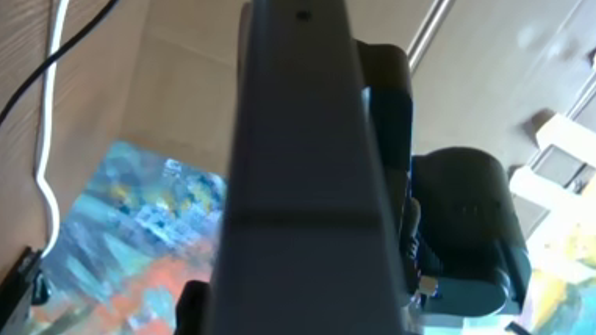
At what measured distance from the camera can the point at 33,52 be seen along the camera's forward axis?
0.407 meters

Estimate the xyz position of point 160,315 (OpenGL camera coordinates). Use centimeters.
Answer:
(-34.1, -36.5, -121.1)

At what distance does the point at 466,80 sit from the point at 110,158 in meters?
0.671

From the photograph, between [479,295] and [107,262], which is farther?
[107,262]

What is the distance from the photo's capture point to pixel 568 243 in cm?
107.9

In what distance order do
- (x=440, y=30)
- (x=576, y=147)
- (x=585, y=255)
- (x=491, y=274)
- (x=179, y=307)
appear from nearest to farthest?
(x=179, y=307)
(x=491, y=274)
(x=440, y=30)
(x=576, y=147)
(x=585, y=255)

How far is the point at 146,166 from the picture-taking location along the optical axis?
98.9 cm

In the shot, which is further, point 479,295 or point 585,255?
point 585,255

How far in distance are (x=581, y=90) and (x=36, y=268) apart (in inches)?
34.81

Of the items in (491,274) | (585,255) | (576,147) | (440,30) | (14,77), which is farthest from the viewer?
(585,255)

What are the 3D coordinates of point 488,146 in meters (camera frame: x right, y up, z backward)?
(0.345, 0.037, -0.957)

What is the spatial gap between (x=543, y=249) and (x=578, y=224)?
3.27 inches

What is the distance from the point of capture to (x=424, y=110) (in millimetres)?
921

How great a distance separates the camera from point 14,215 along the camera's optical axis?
48.7cm

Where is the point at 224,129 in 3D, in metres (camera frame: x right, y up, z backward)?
(-0.138, 0.070, -0.941)

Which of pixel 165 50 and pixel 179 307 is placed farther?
pixel 165 50

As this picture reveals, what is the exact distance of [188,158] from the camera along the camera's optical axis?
0.972 meters

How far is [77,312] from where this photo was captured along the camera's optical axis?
1.206 m

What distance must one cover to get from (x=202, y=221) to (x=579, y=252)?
79.1cm

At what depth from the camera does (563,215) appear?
1042 mm

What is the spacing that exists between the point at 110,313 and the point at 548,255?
39.92 inches

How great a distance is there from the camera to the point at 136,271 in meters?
1.134

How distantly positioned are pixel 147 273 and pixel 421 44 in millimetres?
753
